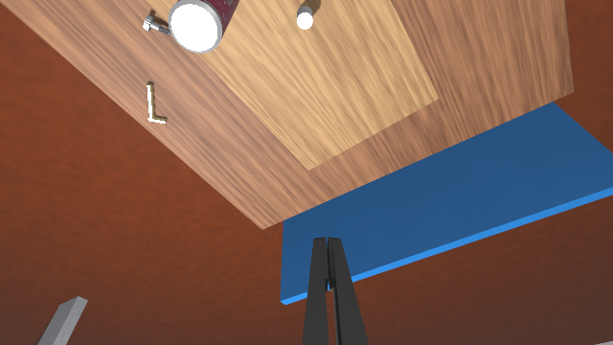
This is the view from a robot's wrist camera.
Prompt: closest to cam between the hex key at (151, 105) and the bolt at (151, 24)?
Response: the bolt

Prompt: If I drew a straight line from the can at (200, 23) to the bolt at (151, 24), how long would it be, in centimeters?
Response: They're about 16.2 cm apart.

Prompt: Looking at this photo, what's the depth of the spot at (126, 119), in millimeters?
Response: Estimated at 1510 mm.

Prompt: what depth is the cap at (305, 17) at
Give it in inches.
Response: It's roughly 16.8 in from the lens.

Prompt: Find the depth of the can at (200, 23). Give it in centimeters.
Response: Approximately 32.8 cm.

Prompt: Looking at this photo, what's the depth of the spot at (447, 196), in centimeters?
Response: It's 65.4 cm away.

